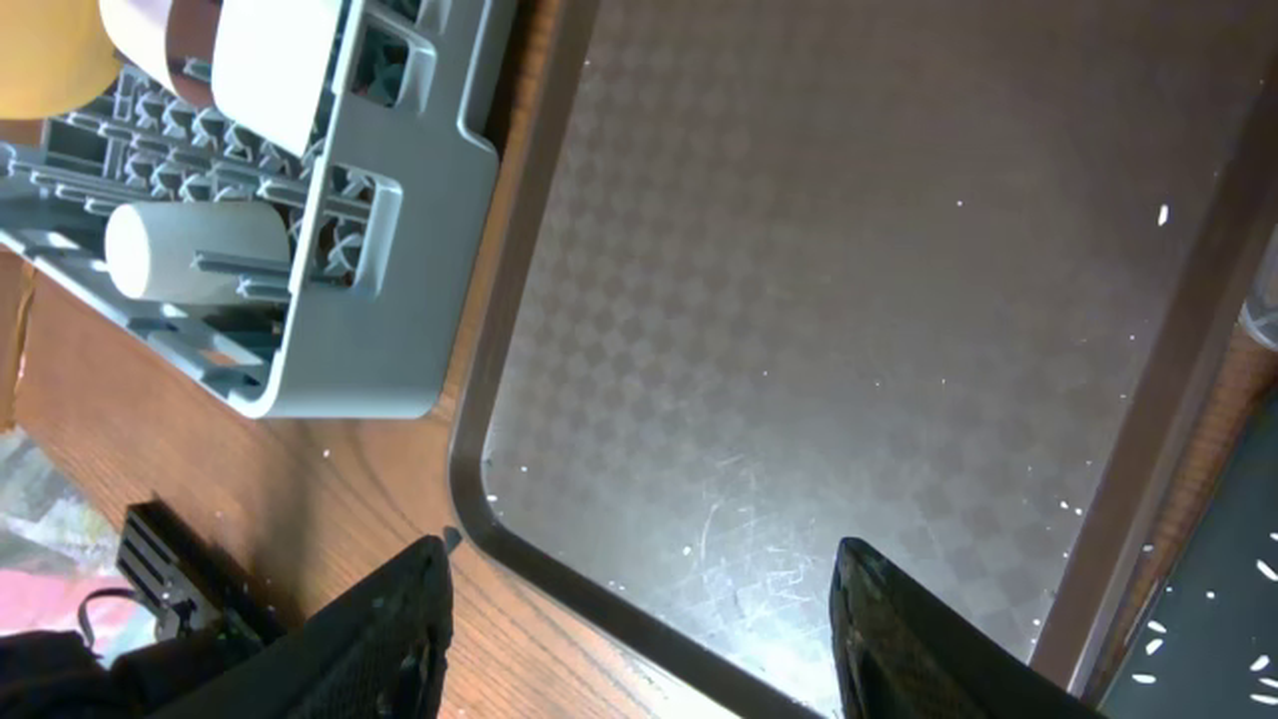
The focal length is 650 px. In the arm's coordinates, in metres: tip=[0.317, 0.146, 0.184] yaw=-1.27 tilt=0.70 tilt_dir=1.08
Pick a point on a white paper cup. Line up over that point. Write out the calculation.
White paper cup: at (156, 230)
Where the gripper would land: (877, 463)
Offset right in the image ≈ -0.383 m
Offset up in the image ≈ 0.120 m
Image right, in the arm's axes = (cos(yaw), sin(yaw)) = (cos(-1.27), sin(-1.27)) = (0.296, -0.955)
Image up, in the arm's axes = (-sin(yaw), cos(yaw)) = (0.955, 0.296)
Move = offset right × image right + offset up × image up = -0.383 × (0.296, -0.955) + 0.120 × (0.955, 0.296) = (0.001, 0.401) m
Goal = tip + move = (0.317, 0.146) + (0.001, 0.401) = (0.318, 0.547) m
Distance to move = √(0.001² + 0.401²) = 0.401 m
Lined up to begin with (within 0.02 m)? 0.401 ≥ 0.02, so no
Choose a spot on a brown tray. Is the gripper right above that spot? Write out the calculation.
Brown tray: at (859, 320)
Where the gripper would land: (877, 463)
Offset right in the image ≈ -0.006 m
Offset up in the image ≈ 0.057 m
Image right, in the arm's axes = (cos(yaw), sin(yaw)) = (cos(-1.27), sin(-1.27)) = (0.296, -0.955)
Image up, in the arm's axes = (-sin(yaw), cos(yaw)) = (0.955, 0.296)
Move = offset right × image right + offset up × image up = -0.006 × (0.296, -0.955) + 0.057 × (0.955, 0.296) = (0.053, 0.023) m
Goal = tip + move = (0.317, 0.146) + (0.053, 0.023) = (0.370, 0.169) m
Distance to move = √(0.053² + 0.023²) = 0.058 m
Lined up (within 0.02 m)? 0.058 ≥ 0.02, so no
